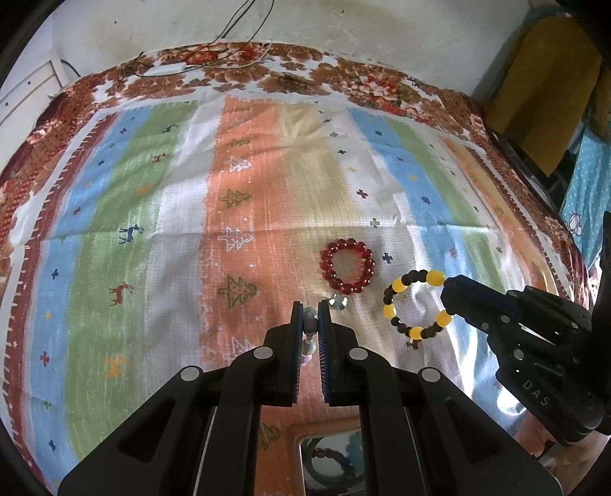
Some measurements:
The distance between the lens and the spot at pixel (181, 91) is 0.449 meters.
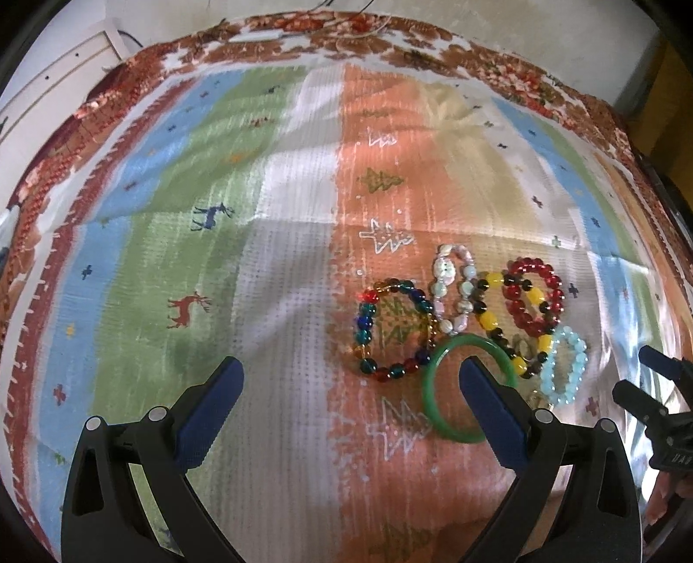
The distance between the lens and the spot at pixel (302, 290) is 0.175 meters.
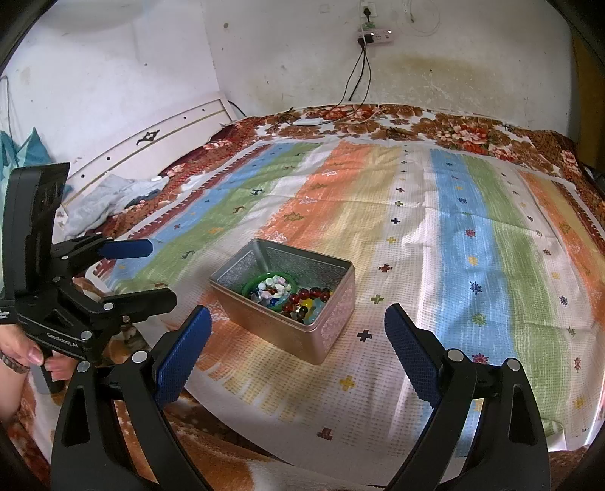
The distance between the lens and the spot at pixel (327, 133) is 0.901 meters.
